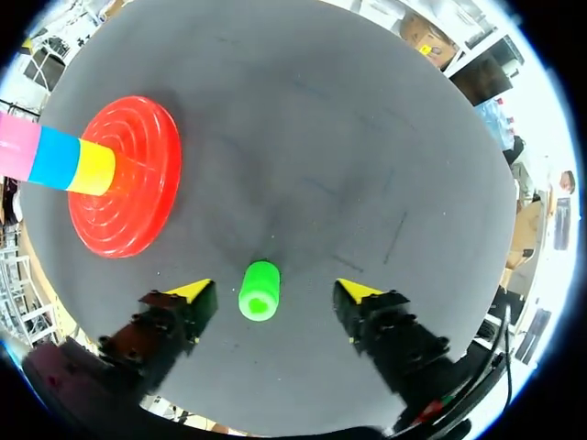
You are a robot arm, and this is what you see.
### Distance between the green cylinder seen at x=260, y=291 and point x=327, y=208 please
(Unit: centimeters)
~8.9 cm

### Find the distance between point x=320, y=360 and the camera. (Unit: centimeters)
~16.3 cm

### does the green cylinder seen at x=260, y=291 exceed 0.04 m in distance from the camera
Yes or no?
yes

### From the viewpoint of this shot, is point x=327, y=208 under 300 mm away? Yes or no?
yes

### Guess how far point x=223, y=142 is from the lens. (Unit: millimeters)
~155 mm

